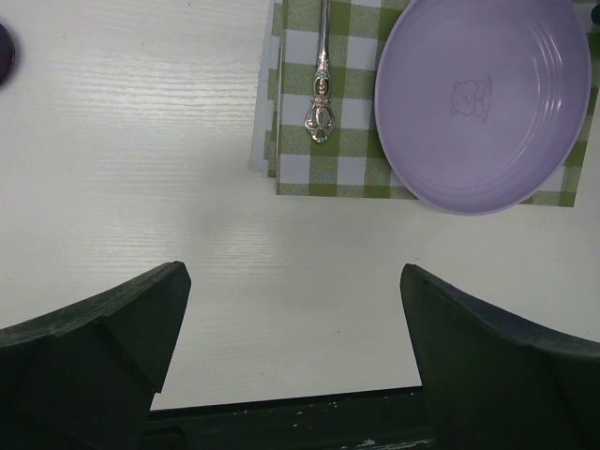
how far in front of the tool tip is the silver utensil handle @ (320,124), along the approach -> 0.178 metres
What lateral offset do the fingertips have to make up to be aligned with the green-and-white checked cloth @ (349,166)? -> 0.042 metres right
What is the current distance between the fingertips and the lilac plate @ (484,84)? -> 0.277 metres
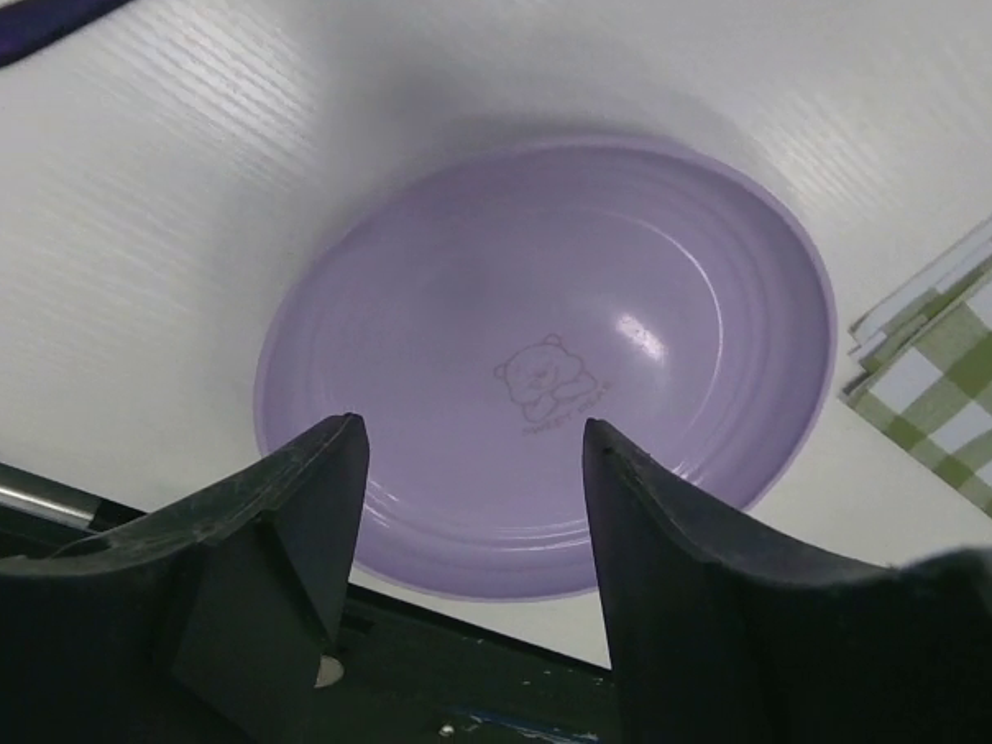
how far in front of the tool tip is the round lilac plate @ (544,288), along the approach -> 0.076 metres
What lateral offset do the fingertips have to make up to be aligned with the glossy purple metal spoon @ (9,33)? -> 0.115 metres left
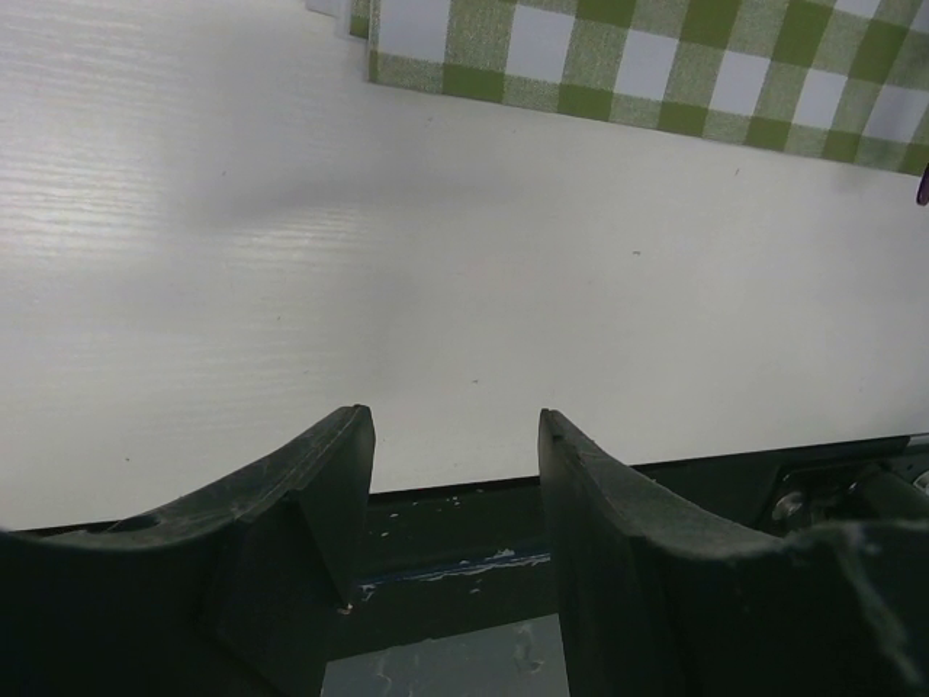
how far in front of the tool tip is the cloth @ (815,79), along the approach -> 0.187 metres
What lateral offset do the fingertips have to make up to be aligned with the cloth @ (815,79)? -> 0.164 metres right
